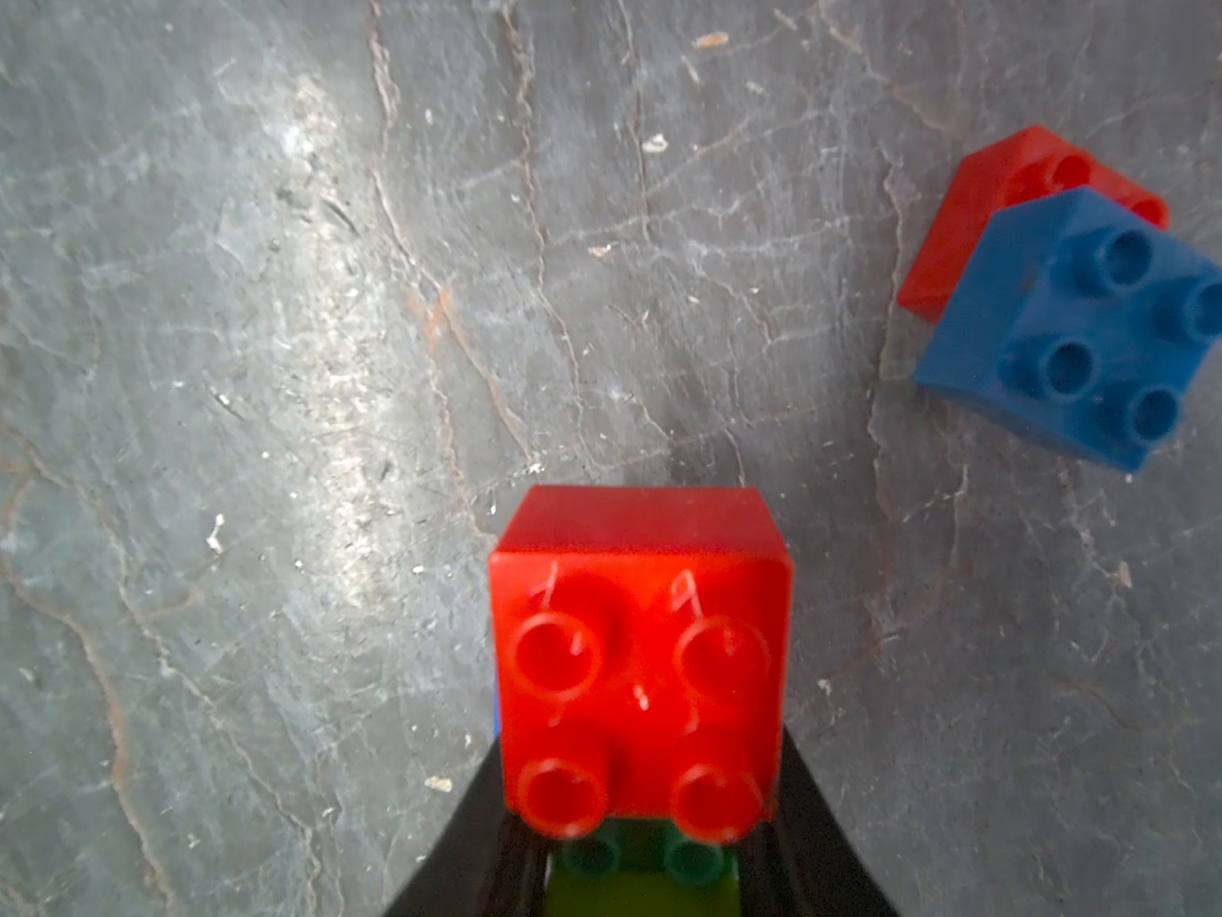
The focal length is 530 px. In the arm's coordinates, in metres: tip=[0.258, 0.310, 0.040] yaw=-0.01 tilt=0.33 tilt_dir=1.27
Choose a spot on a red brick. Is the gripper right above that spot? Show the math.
Red brick: pixel (640, 653)
Going straight down, the gripper lands at: (638, 735)
Offset right in the picture ~ -0.003 m
Offset up in the picture ~ 0.033 m
Picture right, in the arm's axes = (cos(yaw), sin(yaw)) = (cos(-0.01), sin(-0.01)) = (1.000, -0.010)
Picture up, in the arm's axes = (-sin(yaw), cos(yaw)) = (0.010, 1.000)
Move = offset right * picture right + offset up * picture up = -0.003 * (1.000, -0.010) + 0.033 * (0.010, 1.000) = (-0.003, 0.033) m
Goal = tip + move = (0.258, 0.310) + (-0.003, 0.033) = (0.255, 0.343) m
Length of the move = sqrt((-0.003)**2 + 0.033**2) = 0.033 m
Lined up (within 0.02 m)? 0.033 >= 0.02, so no
